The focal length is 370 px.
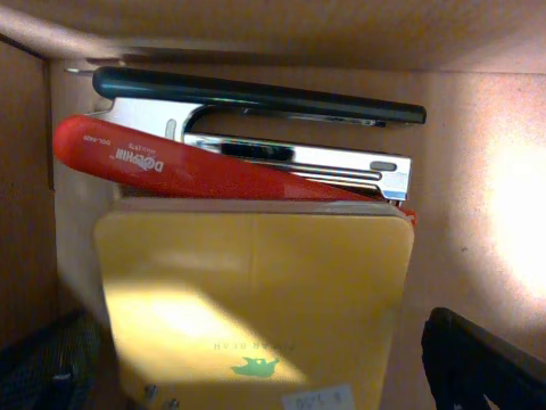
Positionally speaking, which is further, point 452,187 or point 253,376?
point 452,187

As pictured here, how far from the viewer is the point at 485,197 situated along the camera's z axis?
12.6 cm

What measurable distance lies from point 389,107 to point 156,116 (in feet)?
0.222

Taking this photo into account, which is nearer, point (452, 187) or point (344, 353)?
point (344, 353)

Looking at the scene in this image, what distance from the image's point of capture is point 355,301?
0.091 m

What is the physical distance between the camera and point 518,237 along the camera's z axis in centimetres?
12.9

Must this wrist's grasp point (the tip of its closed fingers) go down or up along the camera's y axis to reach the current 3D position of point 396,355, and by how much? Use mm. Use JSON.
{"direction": "down", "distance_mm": 19}

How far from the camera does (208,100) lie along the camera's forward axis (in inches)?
3.97

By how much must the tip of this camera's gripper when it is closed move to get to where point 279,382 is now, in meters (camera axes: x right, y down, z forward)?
(0.007, 0.011, 0.001)

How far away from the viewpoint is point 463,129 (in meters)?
0.123

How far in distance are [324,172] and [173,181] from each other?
42 millimetres

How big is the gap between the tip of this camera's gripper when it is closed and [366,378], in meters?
0.032

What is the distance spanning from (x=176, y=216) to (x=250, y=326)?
33 mm

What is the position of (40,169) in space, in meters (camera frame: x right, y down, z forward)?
(-0.073, -0.011, 0.111)

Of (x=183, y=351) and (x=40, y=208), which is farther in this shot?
(x=40, y=208)

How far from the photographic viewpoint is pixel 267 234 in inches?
3.28

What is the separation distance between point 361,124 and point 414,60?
2.3 centimetres

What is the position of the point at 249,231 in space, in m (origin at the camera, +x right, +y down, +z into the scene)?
(-0.005, 0.006, 0.083)

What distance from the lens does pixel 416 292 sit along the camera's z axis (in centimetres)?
12.9

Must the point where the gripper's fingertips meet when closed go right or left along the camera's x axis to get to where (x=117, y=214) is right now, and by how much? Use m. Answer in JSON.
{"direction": "left", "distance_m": 0.029}

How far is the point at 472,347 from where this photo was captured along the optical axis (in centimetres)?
7.4

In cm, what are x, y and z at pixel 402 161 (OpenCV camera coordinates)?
(3.7, -1.3, 10.9)

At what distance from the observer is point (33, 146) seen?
10.7cm

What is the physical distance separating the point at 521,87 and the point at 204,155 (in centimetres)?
10.4
